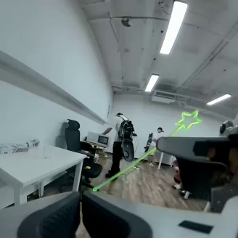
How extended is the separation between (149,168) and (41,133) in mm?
4008

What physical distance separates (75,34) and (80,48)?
0.280 m

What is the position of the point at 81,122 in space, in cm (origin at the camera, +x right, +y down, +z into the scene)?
(-85.6, 8.2, 245.8)

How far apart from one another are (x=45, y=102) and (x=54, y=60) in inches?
20.84

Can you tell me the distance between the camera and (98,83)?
2.944 m

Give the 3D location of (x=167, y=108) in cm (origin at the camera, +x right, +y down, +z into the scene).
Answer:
(238.8, -53.9, 566.5)

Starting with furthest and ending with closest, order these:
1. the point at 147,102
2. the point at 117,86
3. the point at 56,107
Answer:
1. the point at 147,102
2. the point at 117,86
3. the point at 56,107

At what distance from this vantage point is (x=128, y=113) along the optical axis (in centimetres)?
563.5

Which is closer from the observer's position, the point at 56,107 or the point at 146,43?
the point at 56,107

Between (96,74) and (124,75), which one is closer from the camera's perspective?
(96,74)

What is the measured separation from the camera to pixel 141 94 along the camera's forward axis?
5.785 m

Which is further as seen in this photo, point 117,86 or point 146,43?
point 117,86

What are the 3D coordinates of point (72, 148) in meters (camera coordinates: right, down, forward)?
(-0.710, 0.457, 1.550)

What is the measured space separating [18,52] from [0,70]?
0.222 metres

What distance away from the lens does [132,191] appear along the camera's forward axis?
2.005 metres

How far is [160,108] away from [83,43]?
4739mm

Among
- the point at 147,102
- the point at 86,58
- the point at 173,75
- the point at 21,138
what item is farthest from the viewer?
the point at 147,102

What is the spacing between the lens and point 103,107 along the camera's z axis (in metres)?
3.902

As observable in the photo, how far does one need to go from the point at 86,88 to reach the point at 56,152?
61.33 inches

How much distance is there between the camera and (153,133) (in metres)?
4.748

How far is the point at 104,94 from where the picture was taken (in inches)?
151.38

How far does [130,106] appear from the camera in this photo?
5688 millimetres

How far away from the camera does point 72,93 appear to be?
154.7cm
